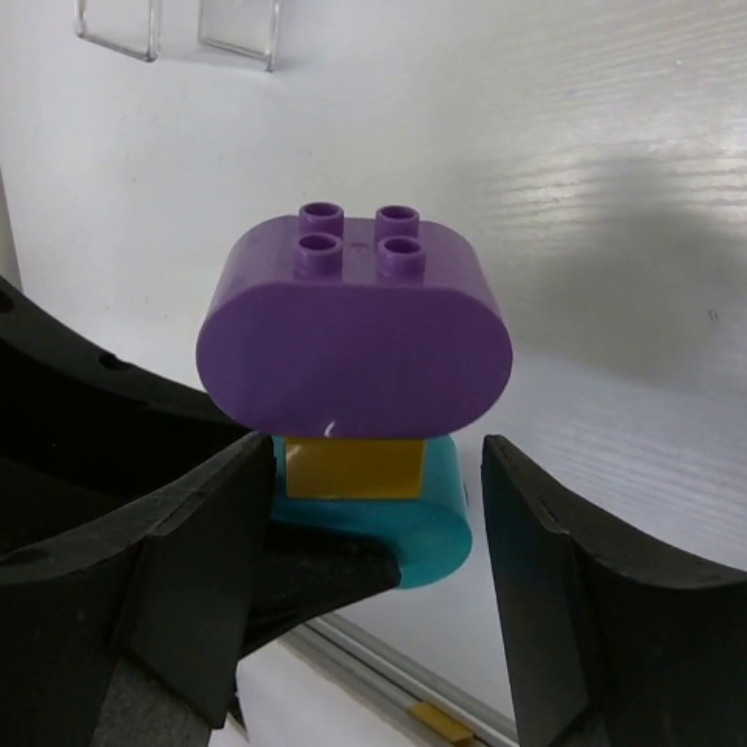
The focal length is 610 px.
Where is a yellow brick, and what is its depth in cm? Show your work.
Position in the image: (326, 467)
Edge pixels: (286, 468), (421, 470)
Size in the image = √((421 − 286)² + (470 − 468)²) = 135 px
Actual size ≈ 3.0 cm
Depth = focal length × actual size ÷ size in the image = 610 × 3.0 ÷ 135 = 13.6 cm
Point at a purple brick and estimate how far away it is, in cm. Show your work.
Position in the image: (352, 327)
Edge pixels: (207, 317), (502, 324)
Size in the image = √((502 − 207)² + (324 − 317)²) = 295 px
Actual size ≈ 5.4 cm
Depth = focal length × actual size ÷ size in the image = 610 × 5.4 ÷ 295 = 11.2 cm
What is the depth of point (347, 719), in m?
0.364
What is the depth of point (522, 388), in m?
0.236
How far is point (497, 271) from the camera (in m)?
0.233
